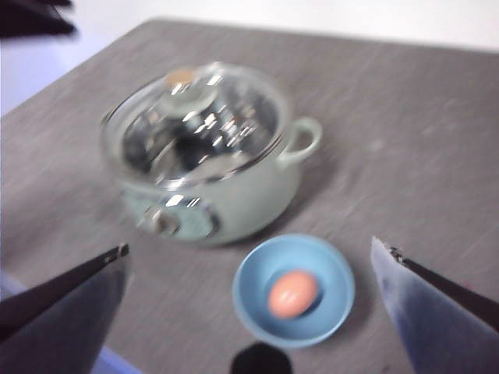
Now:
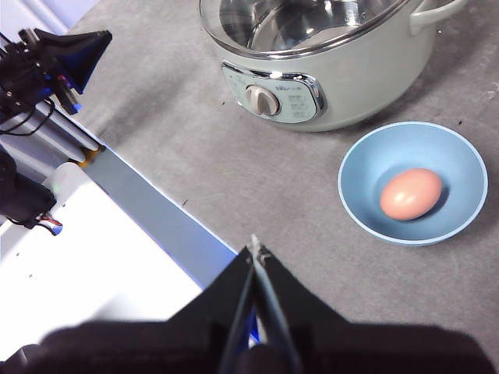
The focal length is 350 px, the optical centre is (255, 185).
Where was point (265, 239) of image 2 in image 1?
[169, 356]
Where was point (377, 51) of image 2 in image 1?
[258, 181]
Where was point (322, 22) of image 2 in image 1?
[212, 155]
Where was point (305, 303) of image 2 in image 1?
on the gripper
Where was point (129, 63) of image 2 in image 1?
[23, 183]
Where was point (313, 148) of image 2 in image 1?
[212, 260]
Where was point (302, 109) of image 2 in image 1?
[200, 227]
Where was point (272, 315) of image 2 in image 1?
on the gripper
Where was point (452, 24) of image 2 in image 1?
[312, 160]
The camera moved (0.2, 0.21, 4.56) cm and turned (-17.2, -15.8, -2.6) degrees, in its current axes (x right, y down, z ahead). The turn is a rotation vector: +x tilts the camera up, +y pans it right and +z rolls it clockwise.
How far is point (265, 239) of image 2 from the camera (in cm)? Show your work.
Same point in image 1: (169, 356)
Lens distortion: small
With the camera's turn undone = (169, 356) rotated by (17.2, 15.8, 2.6) degrees = (266, 235)
Disparity in y = 235 - 239 = -4 px, too small to triangulate
Depth by eye ≈ 39.0 cm
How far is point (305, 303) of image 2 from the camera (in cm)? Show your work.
Same point in image 1: it moves with the camera, so can't triangulate
Depth by eye ≈ 8.8 cm
